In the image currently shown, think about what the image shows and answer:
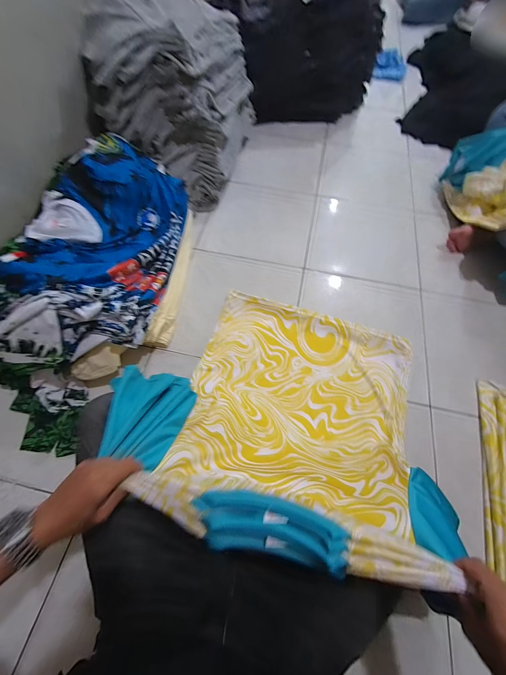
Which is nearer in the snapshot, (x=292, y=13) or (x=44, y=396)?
(x=44, y=396)

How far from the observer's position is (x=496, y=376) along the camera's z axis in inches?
28.34

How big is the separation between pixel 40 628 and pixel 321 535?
59.8 cm

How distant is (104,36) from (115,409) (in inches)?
33.97

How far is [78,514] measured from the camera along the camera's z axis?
31.9 centimetres

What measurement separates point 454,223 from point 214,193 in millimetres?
908

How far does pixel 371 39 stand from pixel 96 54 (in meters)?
1.025

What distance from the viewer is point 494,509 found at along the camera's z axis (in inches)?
22.84

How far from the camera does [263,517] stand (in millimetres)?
336

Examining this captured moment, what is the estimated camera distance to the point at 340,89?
111.8cm

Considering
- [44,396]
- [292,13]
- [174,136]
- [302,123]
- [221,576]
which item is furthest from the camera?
[302,123]

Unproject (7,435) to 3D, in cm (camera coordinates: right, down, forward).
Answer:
(-59.0, 23.5, 62.2)

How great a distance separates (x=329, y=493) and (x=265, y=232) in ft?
2.777

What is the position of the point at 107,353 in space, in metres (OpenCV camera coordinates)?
(-0.353, 0.039, 0.630)

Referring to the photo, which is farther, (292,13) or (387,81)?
(387,81)

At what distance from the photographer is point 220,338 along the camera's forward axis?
763 millimetres

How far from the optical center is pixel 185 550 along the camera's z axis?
44.1cm

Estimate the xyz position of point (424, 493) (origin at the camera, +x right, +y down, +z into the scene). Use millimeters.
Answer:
(302, 274, 456)

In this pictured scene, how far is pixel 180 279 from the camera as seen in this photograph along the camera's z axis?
821 millimetres

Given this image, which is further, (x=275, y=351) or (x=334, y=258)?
(x=334, y=258)

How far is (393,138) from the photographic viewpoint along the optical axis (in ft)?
4.033

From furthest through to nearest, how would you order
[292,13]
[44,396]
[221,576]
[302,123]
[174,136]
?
1. [302,123]
2. [292,13]
3. [174,136]
4. [44,396]
5. [221,576]

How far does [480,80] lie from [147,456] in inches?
89.13
